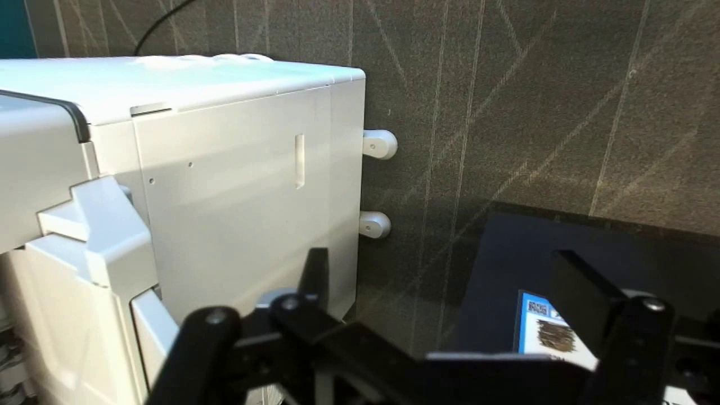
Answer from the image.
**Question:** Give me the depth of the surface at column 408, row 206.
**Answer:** 1119 mm

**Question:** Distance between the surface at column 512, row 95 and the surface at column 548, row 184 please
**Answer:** 223 mm

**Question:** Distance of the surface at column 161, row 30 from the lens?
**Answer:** 1230 mm

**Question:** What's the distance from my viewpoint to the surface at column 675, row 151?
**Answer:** 849 mm

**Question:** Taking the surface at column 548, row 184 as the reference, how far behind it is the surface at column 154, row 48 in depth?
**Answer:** 299 mm

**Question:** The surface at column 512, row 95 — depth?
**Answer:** 929 mm

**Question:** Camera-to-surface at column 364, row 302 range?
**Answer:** 1281 mm

